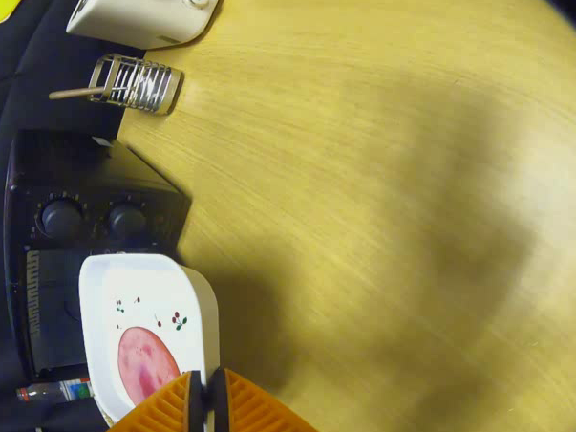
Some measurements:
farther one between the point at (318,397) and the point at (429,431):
point at (318,397)
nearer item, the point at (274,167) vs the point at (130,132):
point at (274,167)
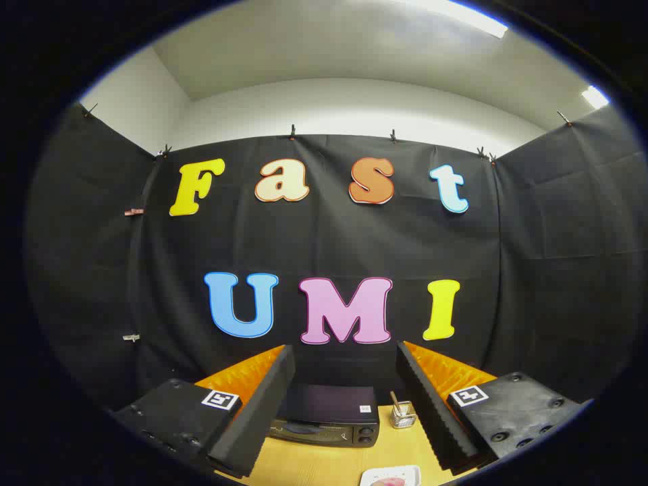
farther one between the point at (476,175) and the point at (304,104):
point at (304,104)
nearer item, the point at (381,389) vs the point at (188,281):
point at (381,389)
